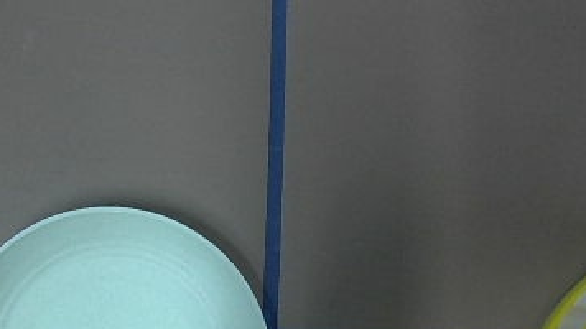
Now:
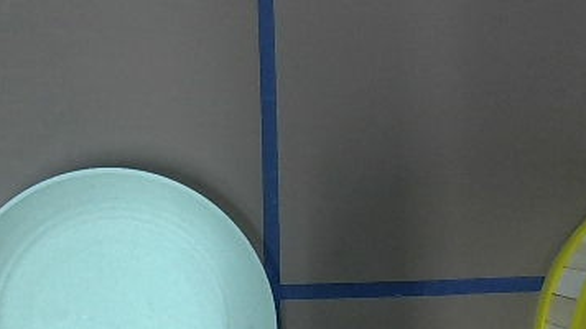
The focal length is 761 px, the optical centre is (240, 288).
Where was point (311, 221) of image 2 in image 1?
[311, 269]
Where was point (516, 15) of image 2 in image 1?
[518, 84]
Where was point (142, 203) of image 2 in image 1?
[147, 242]
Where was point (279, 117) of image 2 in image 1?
[285, 167]
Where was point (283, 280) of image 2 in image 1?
[281, 326]
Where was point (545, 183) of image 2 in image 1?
[540, 246]
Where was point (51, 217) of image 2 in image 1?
[58, 251]
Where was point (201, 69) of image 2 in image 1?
[213, 117]
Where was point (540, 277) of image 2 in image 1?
out of view
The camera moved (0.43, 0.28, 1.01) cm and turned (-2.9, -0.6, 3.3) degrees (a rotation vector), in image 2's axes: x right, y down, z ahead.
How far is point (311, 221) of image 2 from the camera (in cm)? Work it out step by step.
Same point in image 1: (311, 269)
Lens distortion: small
Corrected for the turn = (311, 269) rotated by (2.9, 0.6, -3.3) degrees = (317, 226)
Disparity in x = 317 − 311 = 6 px, too small to triangulate
Estimated depth ≈ 48.6 cm
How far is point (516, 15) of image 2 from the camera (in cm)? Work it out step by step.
Same point in image 1: (518, 84)
Lens distortion: small
Corrected for the turn = (518, 84) rotated by (2.9, 0.6, -3.3) degrees = (518, 25)
Disparity in y = 25 − 15 = 10 px
Pixels from centre = 25 − 288 = -263 px
Depth = (focal length × move down − pixels from centre × move ahead) ÷ disparity = (761 × 0.28 − (-263) × 1.01) ÷ 10 = (213.08 − (-265.63)) ÷ 10 = 478.71 ÷ 10 = 47.9 cm
